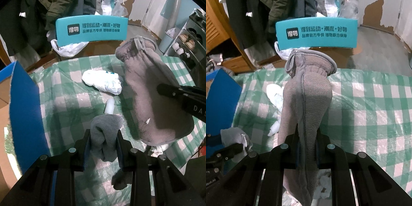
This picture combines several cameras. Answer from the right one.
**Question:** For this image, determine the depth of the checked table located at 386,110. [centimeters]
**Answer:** 20.3 cm

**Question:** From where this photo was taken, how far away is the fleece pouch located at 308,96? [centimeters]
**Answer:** 10.5 cm

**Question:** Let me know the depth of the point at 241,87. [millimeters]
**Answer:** 288 mm

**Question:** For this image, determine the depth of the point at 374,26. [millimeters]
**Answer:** 956 mm

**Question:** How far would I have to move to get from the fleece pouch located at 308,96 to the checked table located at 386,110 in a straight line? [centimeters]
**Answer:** 22.0 cm

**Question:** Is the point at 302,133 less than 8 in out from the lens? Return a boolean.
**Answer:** true

